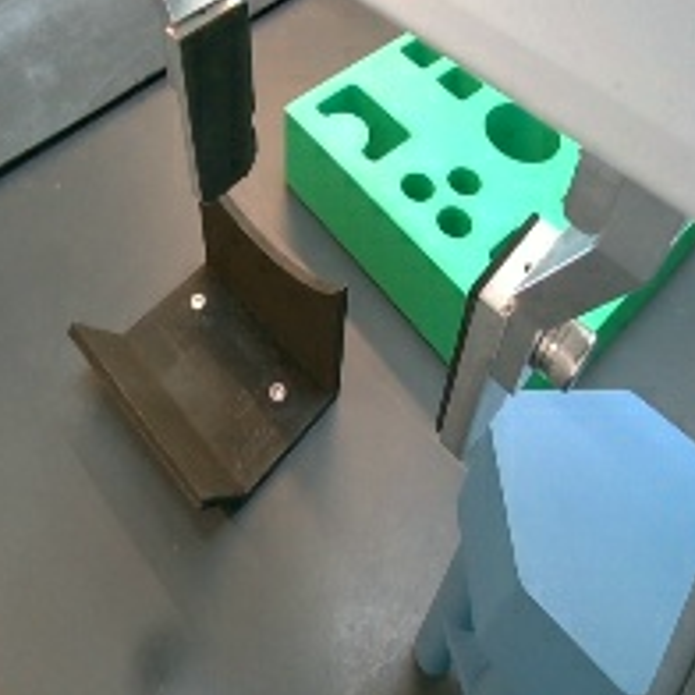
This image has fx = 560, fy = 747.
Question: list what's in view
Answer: green block with cutouts, dark bracket-like holder, light blue faceted object, gripper fingers, grey surface

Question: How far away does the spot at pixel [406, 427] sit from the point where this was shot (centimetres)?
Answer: 33.7 cm

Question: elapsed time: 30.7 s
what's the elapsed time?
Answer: 30.7 s

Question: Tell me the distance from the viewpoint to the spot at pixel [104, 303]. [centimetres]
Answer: 36.3 cm

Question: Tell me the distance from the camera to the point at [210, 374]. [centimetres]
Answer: 33.5 cm

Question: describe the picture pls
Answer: A gripper's fingers are over a grey surface with a dark holder fixed by two screws, a green block with shaped holes, and a light blue faceted object in the foreground.

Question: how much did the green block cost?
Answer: Can't tell the cost from a photo.

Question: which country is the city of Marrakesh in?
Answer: Marrakesh is in Morocco.

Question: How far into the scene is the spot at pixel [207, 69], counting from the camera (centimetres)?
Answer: 14.0 cm

